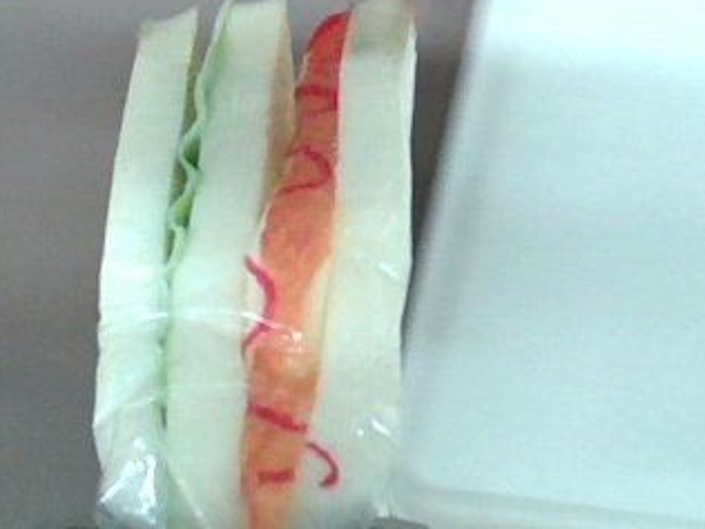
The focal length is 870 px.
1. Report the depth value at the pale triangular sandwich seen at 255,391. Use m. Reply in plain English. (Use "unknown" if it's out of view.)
The range from the camera to the pale triangular sandwich seen at 255,391 is 0.122 meters.
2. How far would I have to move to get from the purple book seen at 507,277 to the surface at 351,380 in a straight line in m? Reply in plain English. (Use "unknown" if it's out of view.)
unknown
